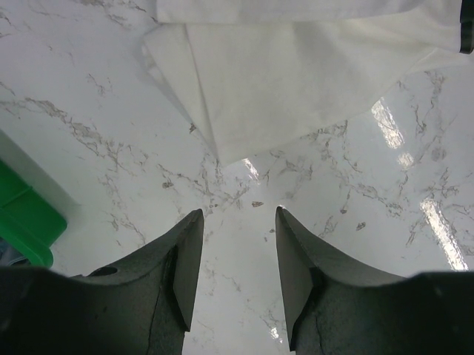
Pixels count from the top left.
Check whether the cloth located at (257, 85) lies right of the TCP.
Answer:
Yes
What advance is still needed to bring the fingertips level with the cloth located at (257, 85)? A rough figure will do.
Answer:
About 13cm
